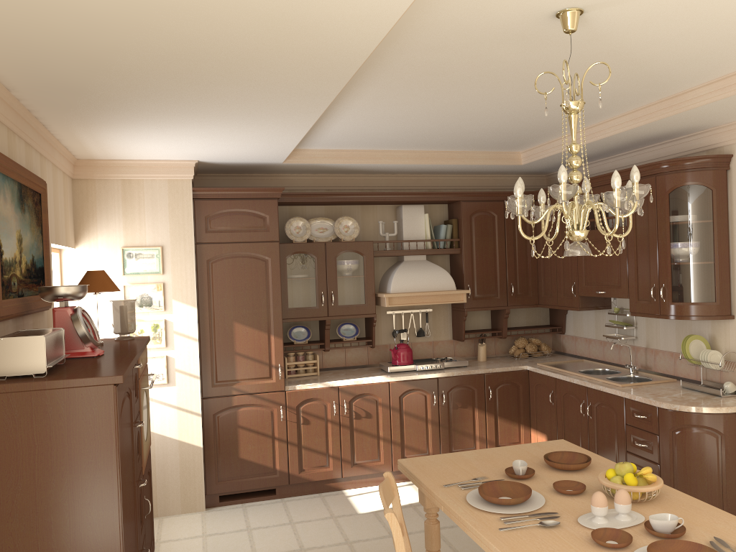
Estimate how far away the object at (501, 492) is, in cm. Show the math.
Edges: (478, 492), (531, 492)
Actual size ≈ 20.6 cm
Size in pixels = 531 - 478 = 53 px
Focal length ≈ 640 px
Depth = focal length · actual size / size in pixels = 640 · 20.6 / 53 = 248.8 cm
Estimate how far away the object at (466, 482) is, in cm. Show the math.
Edges: (444, 487), (488, 478)
Actual size ≈ 18.8 cm
Size in pixels = √((488 - 444)² + (487 - 478)²) = 45 px
Depth = focal length · actual size / size in pixels = 640 · 18.8 / 45 = 267.4 cm
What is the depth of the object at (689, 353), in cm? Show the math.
Edges: (690, 334), (691, 363)
Actual size ≈ 19.0 cm
Size in pixels = √((691 - 690)² + (363 - 334)²) = 29 px
Depth = focal length · actual size / size in pixels = 640 · 19.0 / 29 = 419.3 cm
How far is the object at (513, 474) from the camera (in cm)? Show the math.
Edges: (505, 473), (535, 473)
Actual size ≈ 12.8 cm
Size in pixels = 535 - 505 = 30 px
Depth = focal length · actual size / size in pixels = 640 · 12.8 / 30 = 273.1 cm
